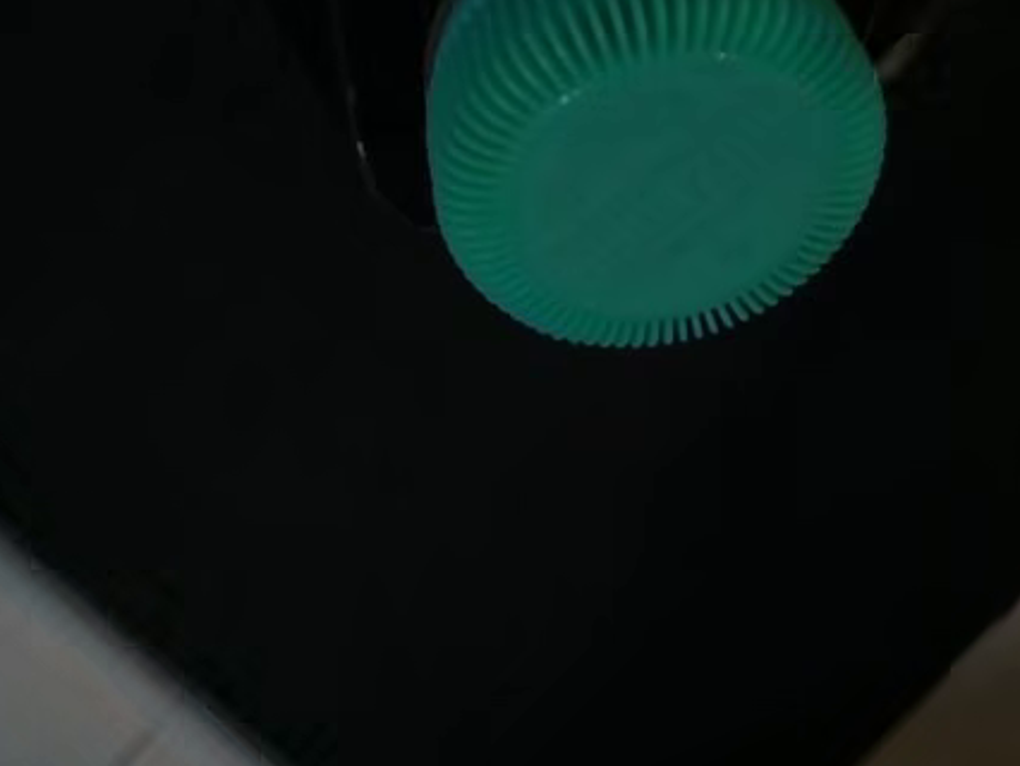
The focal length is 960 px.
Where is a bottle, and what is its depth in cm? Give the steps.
Pixel: (657, 113)
Opposite edges: (434, 37), (853, 37)
Apparent size = 853 - 434 = 419 px
Actual size: about 3.0 cm
Depth = focal length * actual size / apparent size = 960 * 3.0 / 419 = 6.9 cm
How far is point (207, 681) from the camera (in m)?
0.529
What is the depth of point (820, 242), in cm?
8.2
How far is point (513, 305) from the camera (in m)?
0.079
